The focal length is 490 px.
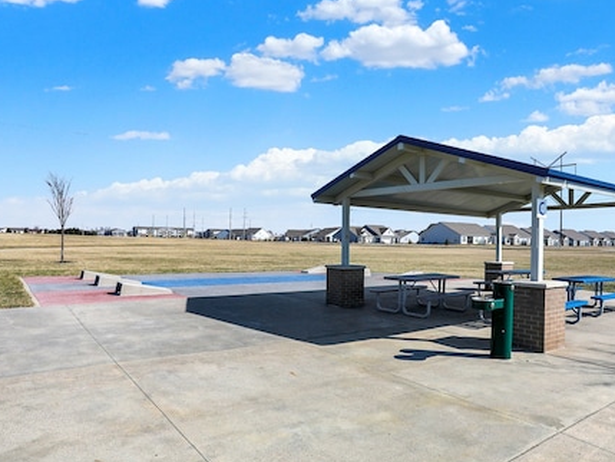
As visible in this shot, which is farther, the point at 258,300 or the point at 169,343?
the point at 258,300

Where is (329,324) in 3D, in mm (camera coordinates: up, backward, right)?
(-1879, -9700, 448)

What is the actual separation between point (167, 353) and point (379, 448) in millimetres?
4377

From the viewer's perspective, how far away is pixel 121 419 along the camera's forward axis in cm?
484

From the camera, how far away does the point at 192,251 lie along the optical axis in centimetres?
4917

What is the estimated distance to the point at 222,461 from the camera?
3893 millimetres

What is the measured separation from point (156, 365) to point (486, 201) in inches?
419

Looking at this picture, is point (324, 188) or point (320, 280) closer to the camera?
point (324, 188)

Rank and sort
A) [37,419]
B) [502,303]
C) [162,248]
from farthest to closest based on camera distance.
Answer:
[162,248]
[502,303]
[37,419]

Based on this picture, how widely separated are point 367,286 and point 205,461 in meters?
13.1

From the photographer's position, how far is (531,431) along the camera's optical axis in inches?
169

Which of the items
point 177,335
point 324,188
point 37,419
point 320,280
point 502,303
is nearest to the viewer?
point 37,419

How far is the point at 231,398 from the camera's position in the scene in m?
5.41

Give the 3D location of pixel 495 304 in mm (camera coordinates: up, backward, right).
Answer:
(-1097, -7000, 2782)

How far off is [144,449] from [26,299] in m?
10.8

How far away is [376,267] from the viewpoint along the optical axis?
2925cm

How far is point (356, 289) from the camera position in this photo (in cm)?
1196

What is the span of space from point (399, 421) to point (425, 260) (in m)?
35.0

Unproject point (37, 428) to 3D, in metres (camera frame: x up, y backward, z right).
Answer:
(-1.80, -4.66, -2.44)

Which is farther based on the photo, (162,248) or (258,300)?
(162,248)

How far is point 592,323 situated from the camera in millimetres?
9742

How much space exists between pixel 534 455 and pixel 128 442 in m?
3.40

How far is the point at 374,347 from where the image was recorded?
25.2 ft
